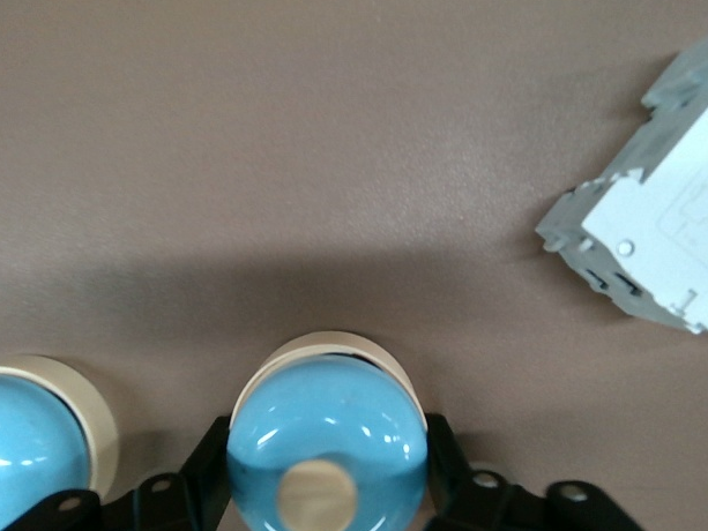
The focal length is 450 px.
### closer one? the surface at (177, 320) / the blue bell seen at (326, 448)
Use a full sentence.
The blue bell seen at (326, 448) is closer to the camera.

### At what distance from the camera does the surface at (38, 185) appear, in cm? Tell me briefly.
Looks like 14.8 cm.

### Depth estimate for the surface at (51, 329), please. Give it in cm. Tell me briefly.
I'd say 15.1 cm.

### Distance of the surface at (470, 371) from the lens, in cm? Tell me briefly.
It's 14.4 cm away.

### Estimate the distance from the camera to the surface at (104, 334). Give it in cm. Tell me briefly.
Maybe 15.0 cm.

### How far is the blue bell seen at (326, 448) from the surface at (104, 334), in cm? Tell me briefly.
I'd say 8.8 cm.

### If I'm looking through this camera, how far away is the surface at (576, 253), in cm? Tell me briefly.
Estimated at 12.6 cm.

